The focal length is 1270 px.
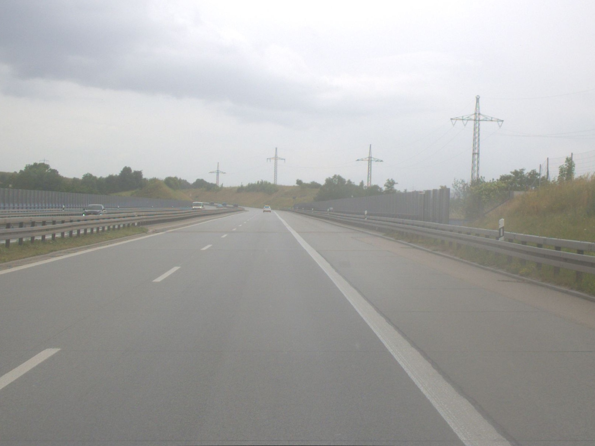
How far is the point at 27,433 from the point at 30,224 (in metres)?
33.6

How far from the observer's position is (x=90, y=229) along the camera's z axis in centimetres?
5239

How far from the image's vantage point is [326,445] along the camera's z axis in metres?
8.03

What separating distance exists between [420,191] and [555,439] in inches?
2356

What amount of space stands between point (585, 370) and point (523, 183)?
44.6 meters

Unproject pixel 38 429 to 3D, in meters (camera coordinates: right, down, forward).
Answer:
(-1.75, 1.39, 8.60)

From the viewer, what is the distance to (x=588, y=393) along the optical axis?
10.4m

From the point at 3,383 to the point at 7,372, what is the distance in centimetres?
54

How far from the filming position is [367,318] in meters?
17.0

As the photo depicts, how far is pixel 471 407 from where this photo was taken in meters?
9.60

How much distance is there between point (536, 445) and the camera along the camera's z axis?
8160 mm

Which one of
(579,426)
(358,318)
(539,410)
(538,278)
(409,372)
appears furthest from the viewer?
(538,278)

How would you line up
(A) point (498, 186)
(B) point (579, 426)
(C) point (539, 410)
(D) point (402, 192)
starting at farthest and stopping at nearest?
(D) point (402, 192), (A) point (498, 186), (C) point (539, 410), (B) point (579, 426)

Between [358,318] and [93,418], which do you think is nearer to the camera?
[93,418]

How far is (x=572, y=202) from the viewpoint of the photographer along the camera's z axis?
133 ft

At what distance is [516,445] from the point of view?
321 inches

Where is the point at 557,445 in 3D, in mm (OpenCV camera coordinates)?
(1660, 1412, 8174)

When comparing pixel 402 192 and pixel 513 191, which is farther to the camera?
pixel 402 192

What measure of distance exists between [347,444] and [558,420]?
5.86 feet

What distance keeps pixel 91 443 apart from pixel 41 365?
3881 mm

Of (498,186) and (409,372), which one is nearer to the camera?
(409,372)

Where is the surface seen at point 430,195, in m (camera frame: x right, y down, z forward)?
(6.74, -1.39, 64.51)

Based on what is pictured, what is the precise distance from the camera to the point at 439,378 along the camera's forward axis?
11165mm
